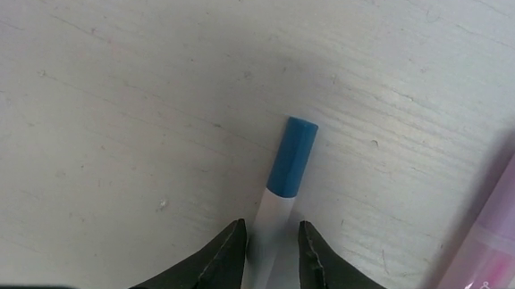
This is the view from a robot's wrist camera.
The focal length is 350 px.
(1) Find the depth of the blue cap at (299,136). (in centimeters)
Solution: 13.6 cm
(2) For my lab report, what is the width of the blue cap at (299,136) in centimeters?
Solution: 1.2 cm
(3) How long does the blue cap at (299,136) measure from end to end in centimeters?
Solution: 3.1 cm
